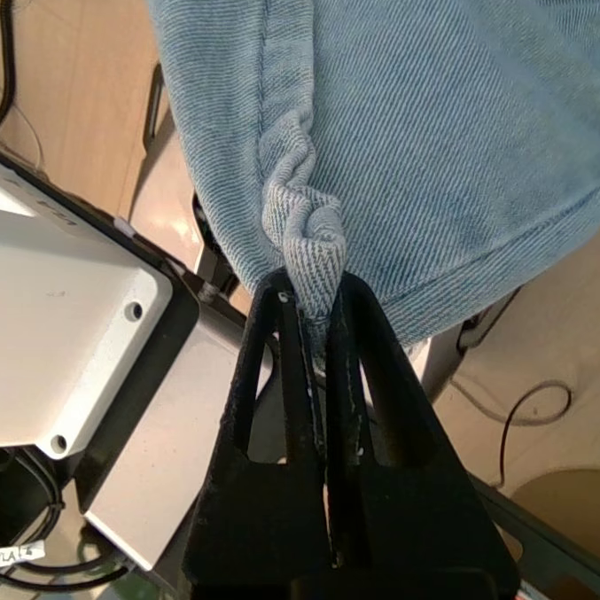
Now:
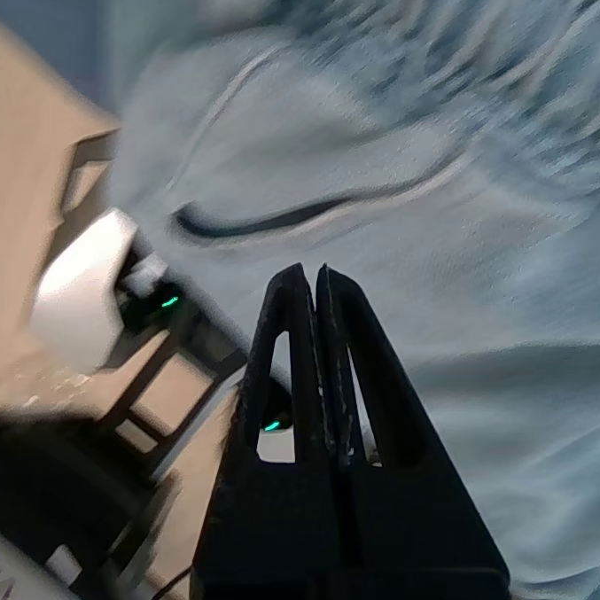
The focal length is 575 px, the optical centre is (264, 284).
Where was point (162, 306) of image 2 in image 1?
hidden
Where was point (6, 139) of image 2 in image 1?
[103, 124]
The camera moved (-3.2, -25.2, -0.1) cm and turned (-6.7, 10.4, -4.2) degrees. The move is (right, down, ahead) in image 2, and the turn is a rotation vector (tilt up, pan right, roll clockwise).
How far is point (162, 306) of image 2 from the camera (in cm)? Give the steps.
Same point in image 1: hidden, so can't triangulate
Depth ~ 89.1 cm
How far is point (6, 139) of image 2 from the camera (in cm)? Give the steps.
Same point in image 1: (103, 124)
Lens distortion: small
Corrected for the turn = (103, 124) rotated by (6.7, -10.4, 4.2) degrees = (-11, 17)
Parallax in y = 17 - 139 = -122 px
Pixels from centre = 17 - 284 = -267 px
Depth = (focal length * move down - pixels from centre * move ahead) / parallax = (575 * (-25.2) - (-267) * (-0.1)) / (-122) = (-14490 - 26.7) / (-122) = -14516.7 / (-122) = 119.0 cm
